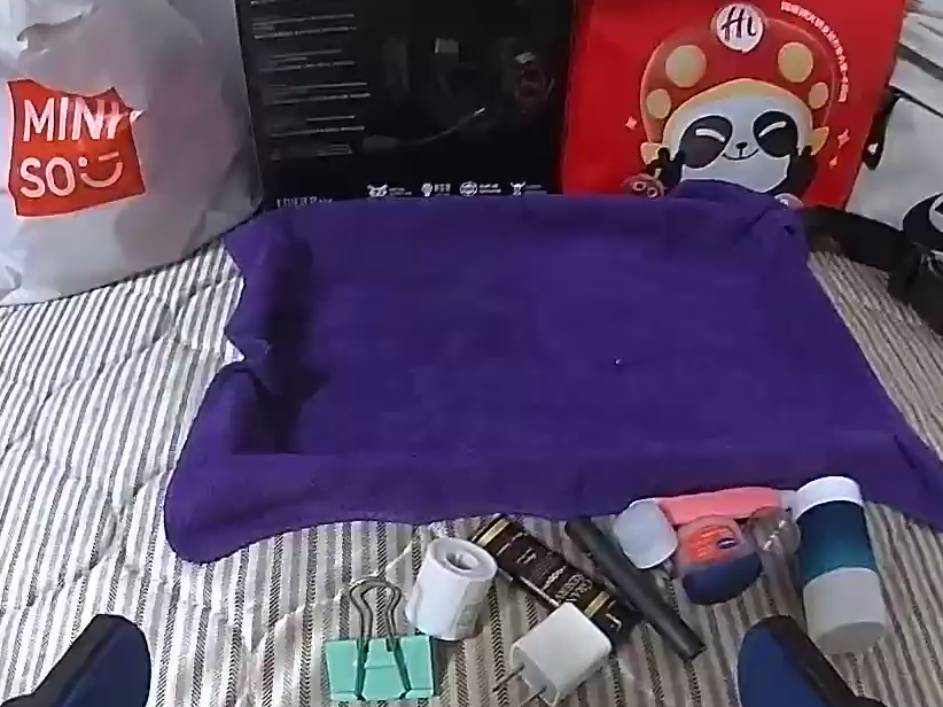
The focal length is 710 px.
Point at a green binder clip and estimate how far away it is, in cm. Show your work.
Location: (390, 666)
Edge pixels: (327, 642), (426, 636)
Size in pixels = √((426 - 327)² + (642 - 636)²) = 99 px
True size ≈ 3.9 cm
Depth = focal length · true size / size in pixels = 710 · 3.9 / 99 = 28.0 cm
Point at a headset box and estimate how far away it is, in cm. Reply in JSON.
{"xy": [403, 18], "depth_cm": 37.7}
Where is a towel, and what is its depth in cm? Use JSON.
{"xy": [435, 355], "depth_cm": 38.4}
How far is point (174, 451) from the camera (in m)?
0.35
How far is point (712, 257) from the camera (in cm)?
43.5
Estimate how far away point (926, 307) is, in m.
0.41
